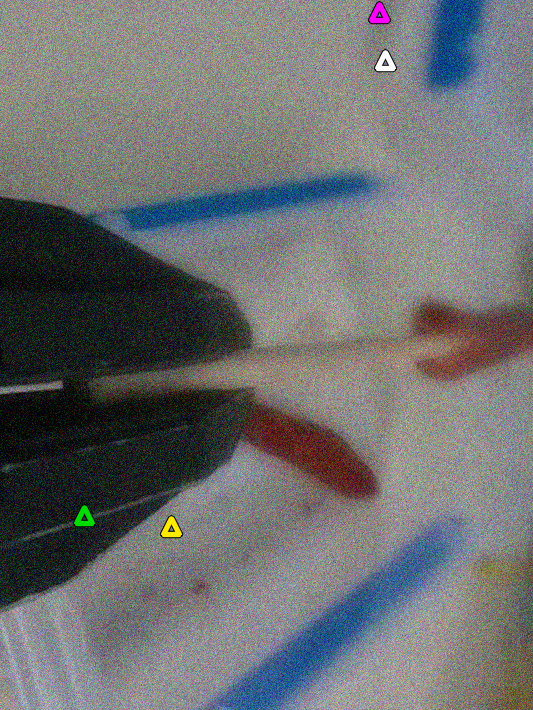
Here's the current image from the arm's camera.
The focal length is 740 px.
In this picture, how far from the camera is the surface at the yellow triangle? 255 mm
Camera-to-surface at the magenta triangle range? 364 mm
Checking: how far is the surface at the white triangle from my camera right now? 364 mm
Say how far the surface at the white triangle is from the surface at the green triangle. 349 mm
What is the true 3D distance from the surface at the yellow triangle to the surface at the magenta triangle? 274 mm
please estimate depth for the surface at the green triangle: 65 mm
